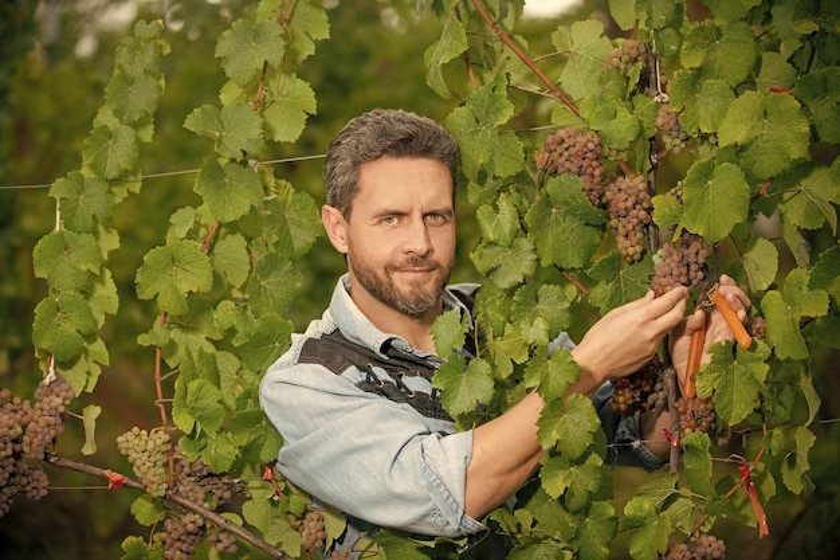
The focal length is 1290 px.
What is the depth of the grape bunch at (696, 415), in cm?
222.1
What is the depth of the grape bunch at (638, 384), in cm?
226.6
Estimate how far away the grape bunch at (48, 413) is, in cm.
259.6
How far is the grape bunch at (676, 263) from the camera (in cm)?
215.6
